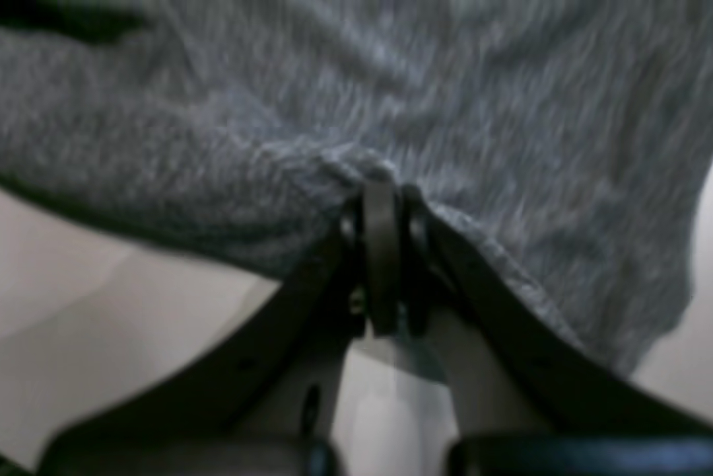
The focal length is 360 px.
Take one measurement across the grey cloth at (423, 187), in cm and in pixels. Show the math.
Real span ≈ 25.2 cm
Endpoints: (6, 187), (701, 187)
Span in the image = 701 - 6 = 695 px
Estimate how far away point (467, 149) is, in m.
0.136
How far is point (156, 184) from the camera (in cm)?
11.5
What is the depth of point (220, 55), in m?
0.124
